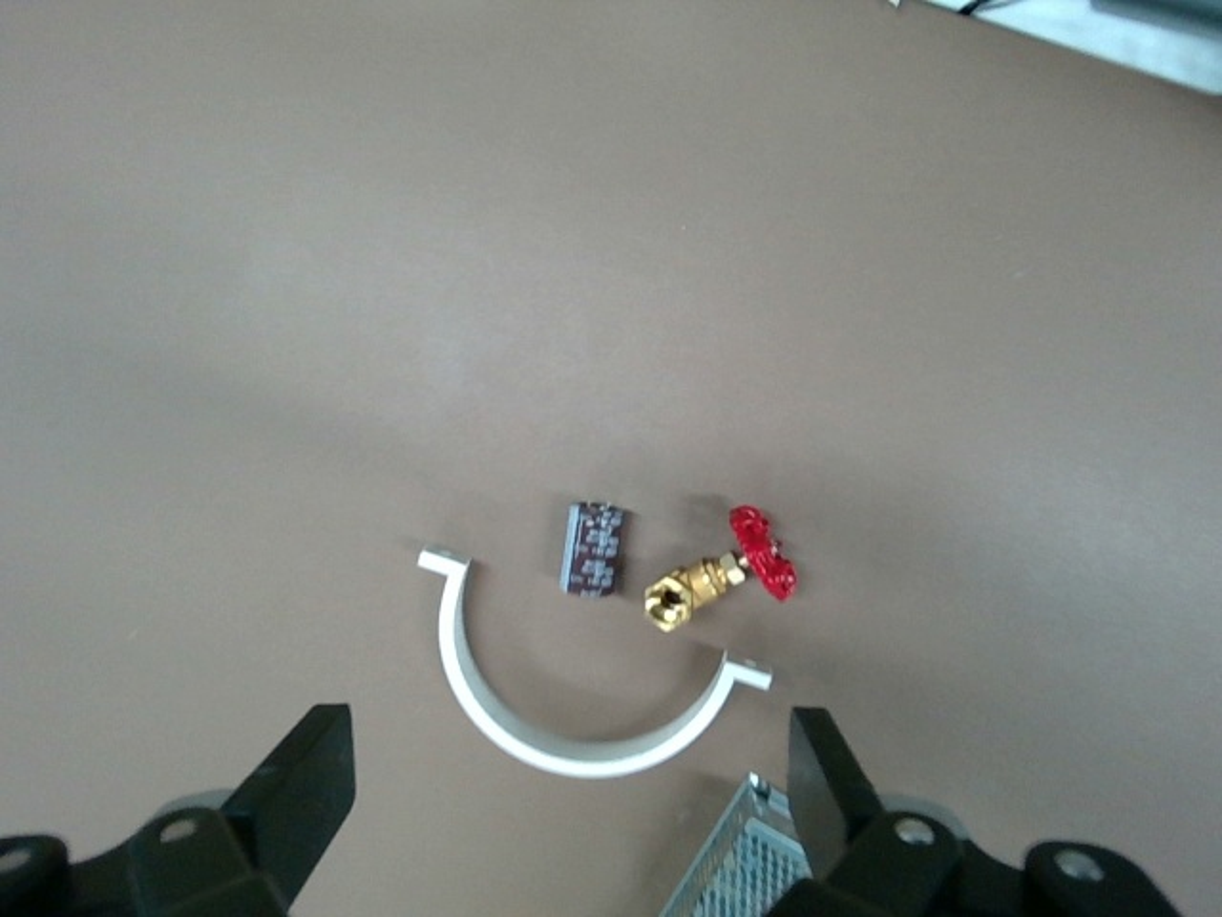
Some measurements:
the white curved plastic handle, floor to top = 23 millimeters
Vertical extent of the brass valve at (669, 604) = 47 millimeters
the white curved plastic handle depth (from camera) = 406 millimeters
